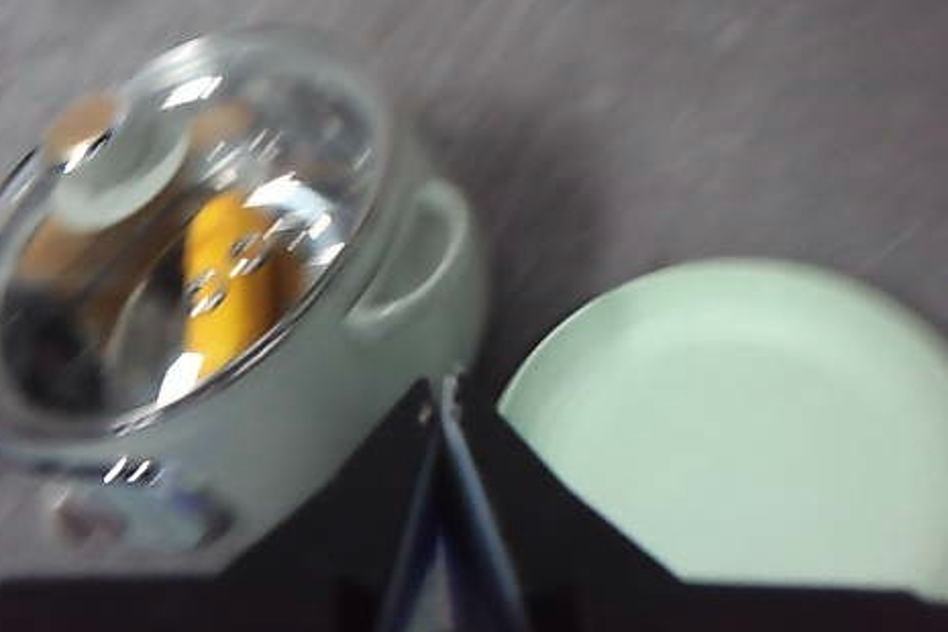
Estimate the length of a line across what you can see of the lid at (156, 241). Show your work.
Actual size ≈ 23.0 cm
Edges: (4, 430), (322, 37)
Size in pixels = √((322 − 4)² + (430 − 37)²) = 506 px
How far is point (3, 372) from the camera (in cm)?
43.0
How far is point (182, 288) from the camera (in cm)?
53.8
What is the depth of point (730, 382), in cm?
40.9
